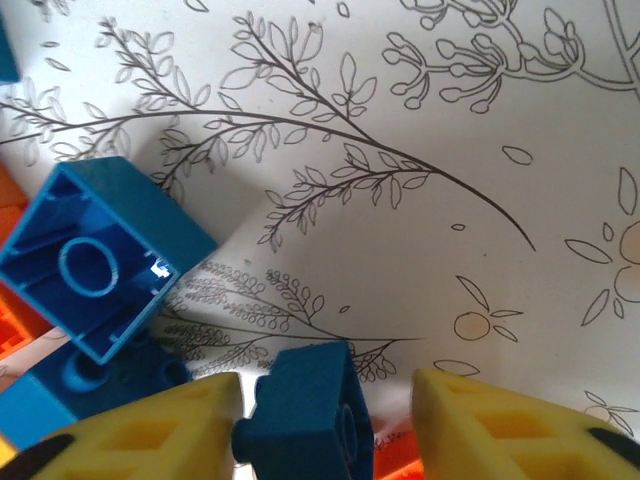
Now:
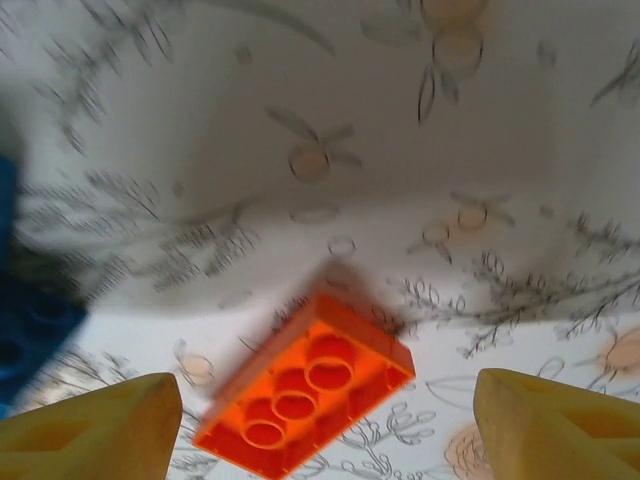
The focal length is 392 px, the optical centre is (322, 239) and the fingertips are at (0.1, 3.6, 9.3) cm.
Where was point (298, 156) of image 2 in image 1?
[466, 318]
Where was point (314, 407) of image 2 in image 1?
out of view
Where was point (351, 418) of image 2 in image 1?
out of view
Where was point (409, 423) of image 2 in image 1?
out of view
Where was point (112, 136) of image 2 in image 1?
[310, 248]
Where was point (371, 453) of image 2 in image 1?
out of view
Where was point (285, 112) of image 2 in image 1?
[471, 284]
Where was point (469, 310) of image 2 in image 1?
out of view
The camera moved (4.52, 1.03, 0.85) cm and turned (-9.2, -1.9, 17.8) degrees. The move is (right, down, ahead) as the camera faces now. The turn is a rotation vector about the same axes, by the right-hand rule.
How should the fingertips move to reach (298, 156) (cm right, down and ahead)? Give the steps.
Match in image 1: (466, 318)
Lens distortion: small
Without the rotation = (466, 318) rotated by (9.2, 1.9, -17.8) degrees = (487, 206)
Shift in x = 487 - 298 = 189 px
Pixels from centre = 487 - 322 = 165 px
Depth = (focal length * move right - pixels from centre * move ahead) / shift = (392 * 4.52 - 165 * 0.85) / 189 = (1771.84 - 140.25) / 189 = 1631.59 / 189 = 8.6 cm
Right of the camera = (x - centre x) * depth / focal length = (298 - 322) * 8.6 / 392 = -0.5 cm
Down from the camera = (y - centre y) * depth / focal length = (156 - 239) * 8.6 / 392 = -1.8 cm
From the fingertips = (right, down, depth) - fingertips = (-0.5, -1.8, 8.6) - (0.1, 3.6, 9.3) = (-0.6, -5.4, -0.7) cm
Between the fingers? no
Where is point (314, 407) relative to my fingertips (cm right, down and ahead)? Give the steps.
Match in image 1: out of view, so can't triangulate
Depth by eye: about 11.0 cm
Right of the camera = (x - centre x) * depth / focal length = (314 - 322) * 11.0 / 392 = -0.2 cm
Down from the camera = (y - centre y) * depth / focal length = (407 - 239) * 11.0 / 392 = 4.7 cm
From the fingertips = (right, down, depth) - fingertips = (-0.2, 4.7, 11.0) - (0.1, 3.6, 9.3) = (-0.3, 1.1, 1.7) cm
Between the fingers? maybe
